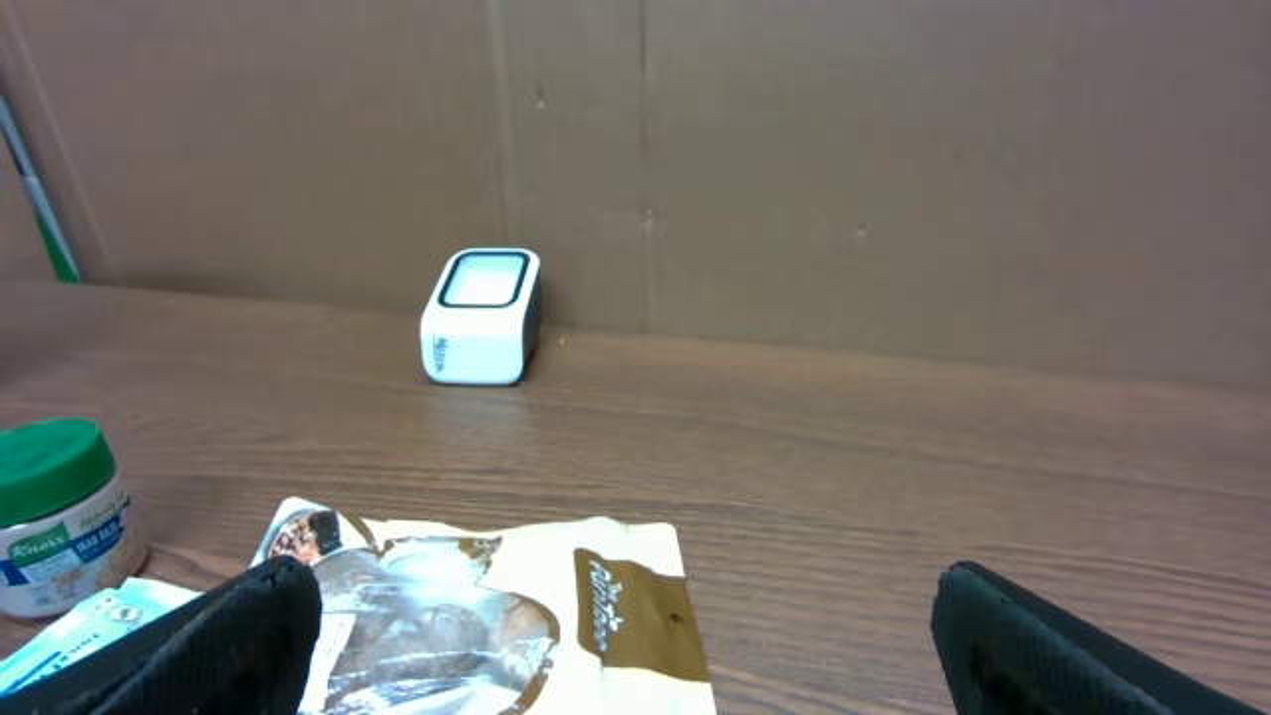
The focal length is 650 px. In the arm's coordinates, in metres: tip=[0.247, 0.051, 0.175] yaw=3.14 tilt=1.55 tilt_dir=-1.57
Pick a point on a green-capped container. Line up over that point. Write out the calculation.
Green-capped container: pixel (72, 535)
Where the gripper would land: below the picture
Offset right in the picture ~ -0.284 m
Offset up in the picture ~ 0.179 m
Picture right, in the arm's axes = (cos(yaw), sin(yaw)) = (cos(3.14), sin(3.14)) = (-1.000, 0.002)
Picture up, in the arm's axes = (-sin(yaw), cos(yaw)) = (-0.002, -1.000)
Move = offset right * picture right + offset up * picture up = -0.284 * (-1.000, 0.002) + 0.179 * (-0.002, -1.000) = (0.284, -0.180) m
Target = tip + move = (0.247, 0.051) + (0.284, -0.180) = (0.531, -0.129) m
Length of the move = sqrt(0.284**2 + (-0.180)**2) = 0.336 m
Lined up already (within 0.02 m)? 0.336 >= 0.02, so no
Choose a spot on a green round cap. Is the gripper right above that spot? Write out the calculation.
Green round cap: pixel (54, 453)
Where the gripper would land: below the picture
Offset right in the picture ~ -0.292 m
Offset up in the picture ~ 0.196 m
Picture right, in the arm's axes = (cos(yaw), sin(yaw)) = (cos(3.14), sin(3.14)) = (-1.000, 0.002)
Picture up, in the arm's axes = (-sin(yaw), cos(yaw)) = (-0.002, -1.000)
Move = offset right * picture right + offset up * picture up = -0.292 * (-1.000, 0.002) + 0.196 * (-0.002, -1.000) = (0.292, -0.197) m
Target = tip + move = (0.247, 0.051) + (0.292, -0.197) = (0.539, -0.146) m
Length of the move = sqrt(0.292**2 + (-0.197)**2) = 0.352 m
Lined up (within 0.02 m)? 0.352 >= 0.02, so no
